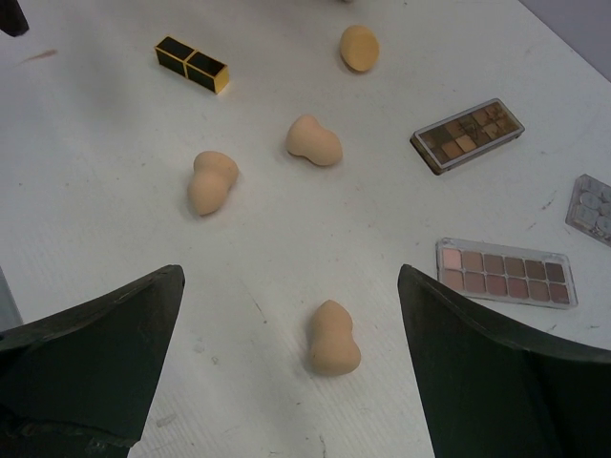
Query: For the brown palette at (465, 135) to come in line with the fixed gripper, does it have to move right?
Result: Nope.
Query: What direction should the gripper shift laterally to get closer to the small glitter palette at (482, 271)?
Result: right
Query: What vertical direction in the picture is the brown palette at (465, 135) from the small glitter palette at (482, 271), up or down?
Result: up
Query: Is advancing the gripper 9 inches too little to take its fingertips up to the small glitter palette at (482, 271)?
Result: Nope.
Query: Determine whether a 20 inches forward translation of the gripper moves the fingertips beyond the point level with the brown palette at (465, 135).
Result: Yep.
